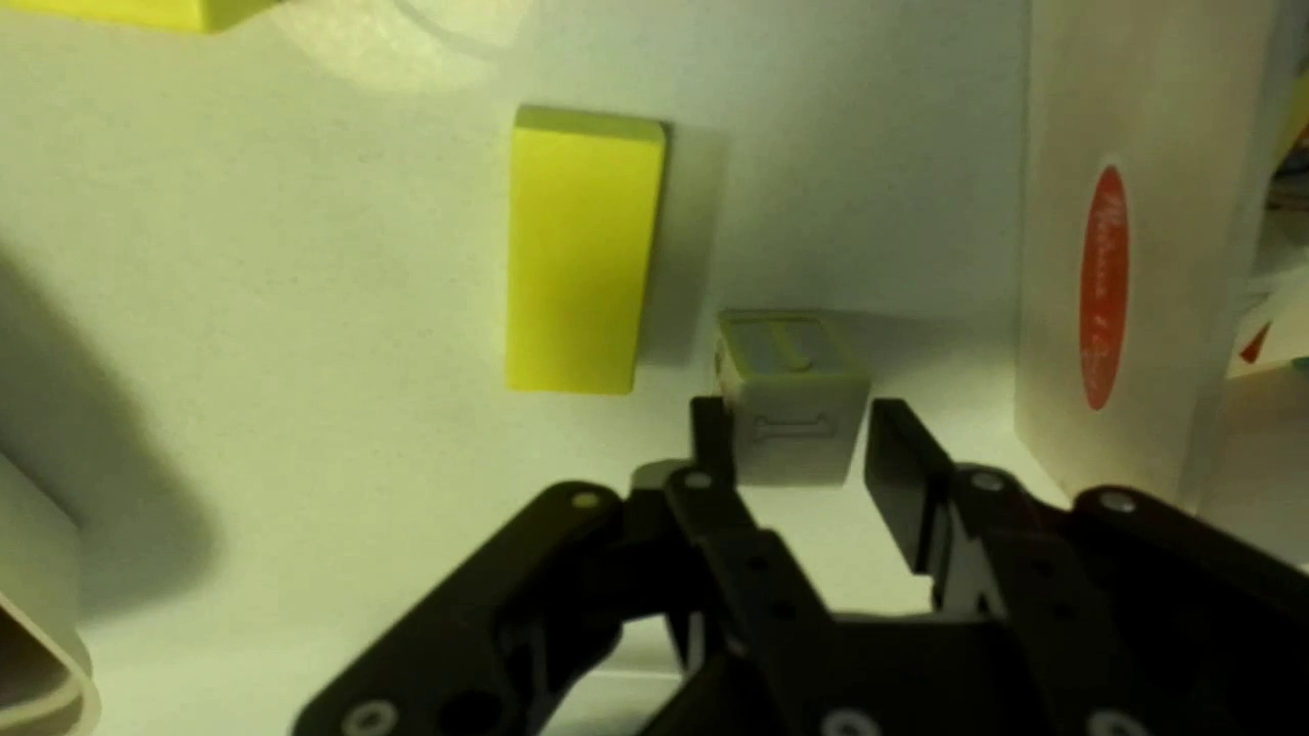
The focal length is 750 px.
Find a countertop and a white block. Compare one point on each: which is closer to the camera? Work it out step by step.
Countertop: at (247, 369), depth ≈ 17.6 cm
White block: at (796, 378), depth ≈ 15.4 cm
Comparison: 15.4 < 17.6
Answer: white block
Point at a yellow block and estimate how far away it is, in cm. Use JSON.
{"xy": [587, 246], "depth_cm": 15.2}
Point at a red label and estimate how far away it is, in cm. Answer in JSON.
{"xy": [1106, 280], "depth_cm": 14.2}
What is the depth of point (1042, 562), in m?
0.097
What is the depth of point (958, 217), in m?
0.171
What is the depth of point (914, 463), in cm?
14.2
